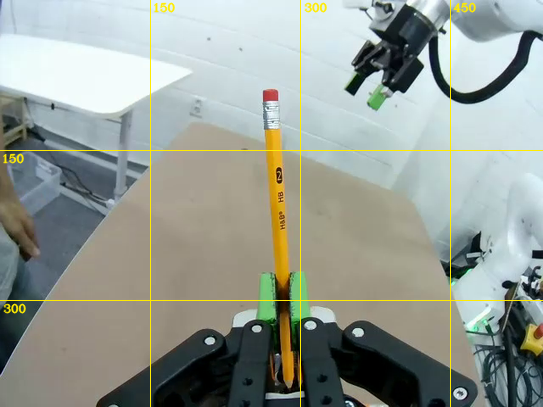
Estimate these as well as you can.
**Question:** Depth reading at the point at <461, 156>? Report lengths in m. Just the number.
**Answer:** 1.53

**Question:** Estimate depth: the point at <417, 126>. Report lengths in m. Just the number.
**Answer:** 1.49

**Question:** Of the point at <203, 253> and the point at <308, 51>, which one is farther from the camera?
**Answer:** point at <308, 51>

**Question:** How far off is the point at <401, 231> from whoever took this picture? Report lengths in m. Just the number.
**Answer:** 0.61

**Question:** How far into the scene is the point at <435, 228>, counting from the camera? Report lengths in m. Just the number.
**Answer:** 1.82

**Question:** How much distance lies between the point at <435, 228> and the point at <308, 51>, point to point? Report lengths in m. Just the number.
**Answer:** 1.35

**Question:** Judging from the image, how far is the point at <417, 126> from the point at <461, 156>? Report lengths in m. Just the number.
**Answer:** 0.35

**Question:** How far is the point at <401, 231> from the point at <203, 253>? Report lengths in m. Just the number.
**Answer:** 0.42

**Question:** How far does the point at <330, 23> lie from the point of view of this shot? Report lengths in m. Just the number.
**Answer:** 1.30

